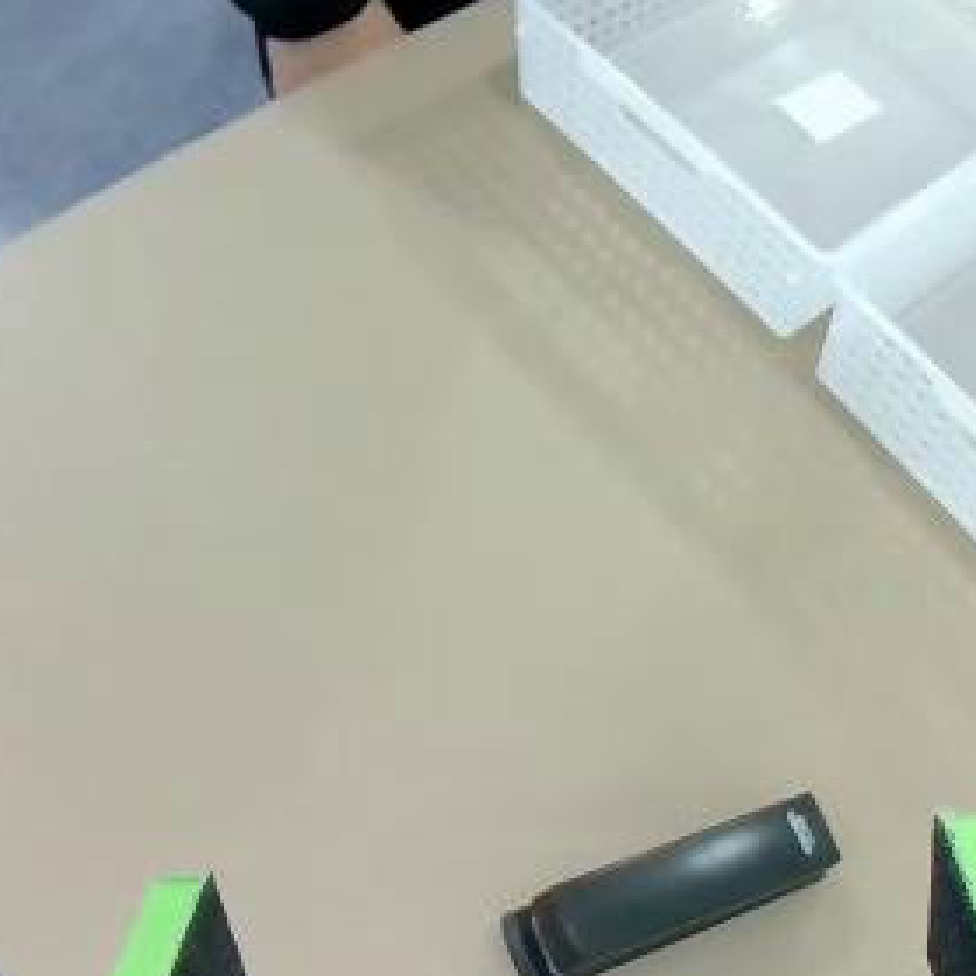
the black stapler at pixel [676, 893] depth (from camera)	41.2 cm
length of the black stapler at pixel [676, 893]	11.8 cm
